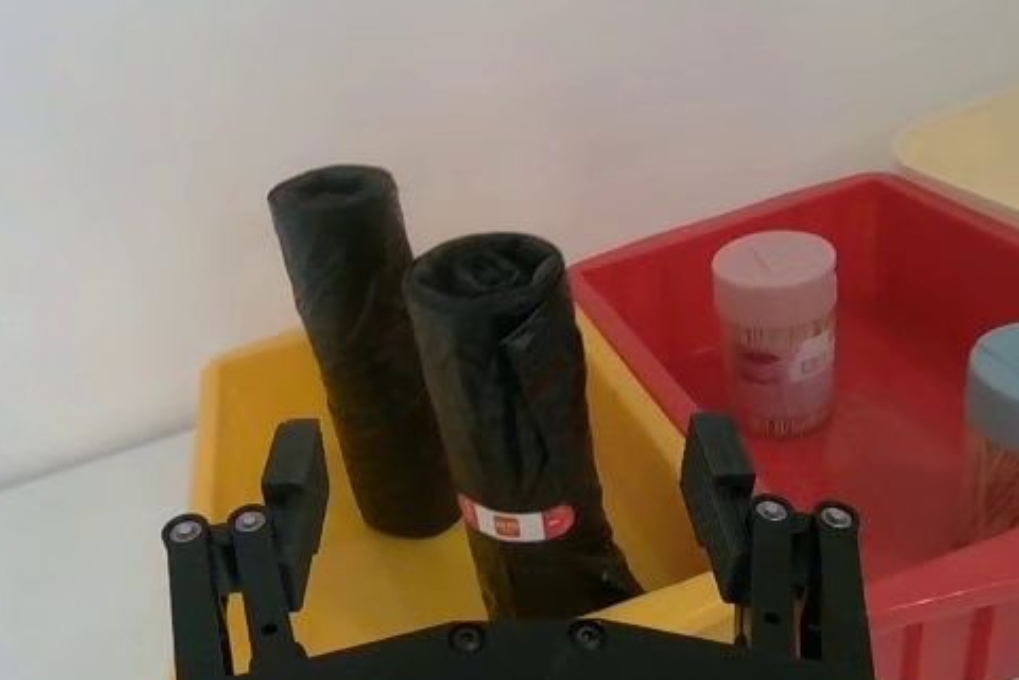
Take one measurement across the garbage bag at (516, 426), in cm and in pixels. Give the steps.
True span ≈ 3.9 cm
Endpoints: (444, 444), (589, 409)
Apparent span = √((589 − 444)² + (444 − 409)²) = 149 px
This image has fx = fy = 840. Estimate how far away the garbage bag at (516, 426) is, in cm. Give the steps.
Depth = focal length × true span ÷ apparent span = 840 × 3.9 ÷ 149 = 22.0 cm
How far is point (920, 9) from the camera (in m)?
0.50
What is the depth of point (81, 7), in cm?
39.9
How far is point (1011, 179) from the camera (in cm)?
48.8
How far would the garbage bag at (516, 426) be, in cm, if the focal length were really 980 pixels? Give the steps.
Depth = focal length × true span ÷ apparent span = 980 × 3.9 ÷ 149 = 25.7 cm
